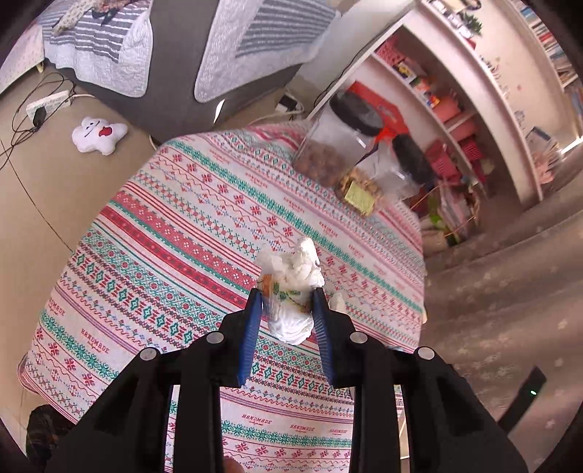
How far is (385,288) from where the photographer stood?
40.1 centimetres

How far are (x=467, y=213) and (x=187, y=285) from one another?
1.106 metres

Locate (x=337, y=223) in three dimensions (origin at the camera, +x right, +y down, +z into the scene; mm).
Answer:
(89, -31, 388)

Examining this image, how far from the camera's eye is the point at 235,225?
0.294 m

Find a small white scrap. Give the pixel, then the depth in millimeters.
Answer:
(336, 302), 313 millimeters

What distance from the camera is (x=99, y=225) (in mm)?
200

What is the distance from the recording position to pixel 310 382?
10.48 inches

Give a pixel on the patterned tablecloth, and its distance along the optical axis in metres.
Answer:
(175, 233), 0.249 metres

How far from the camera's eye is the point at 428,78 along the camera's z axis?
0.629 m

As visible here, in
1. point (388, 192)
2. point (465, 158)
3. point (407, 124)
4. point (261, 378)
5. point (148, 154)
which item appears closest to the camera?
point (261, 378)

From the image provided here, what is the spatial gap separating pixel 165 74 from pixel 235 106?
0.349 meters

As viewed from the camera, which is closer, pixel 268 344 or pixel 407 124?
pixel 268 344

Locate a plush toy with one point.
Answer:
(98,132)

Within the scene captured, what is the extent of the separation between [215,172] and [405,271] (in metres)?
0.431

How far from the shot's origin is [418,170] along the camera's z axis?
29.3cm

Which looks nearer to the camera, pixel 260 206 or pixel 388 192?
pixel 260 206

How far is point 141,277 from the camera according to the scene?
211mm

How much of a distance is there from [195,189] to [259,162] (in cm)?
13.3

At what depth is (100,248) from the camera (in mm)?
193

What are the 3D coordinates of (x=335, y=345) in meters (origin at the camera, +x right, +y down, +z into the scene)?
(0.017, 0.038, 0.074)
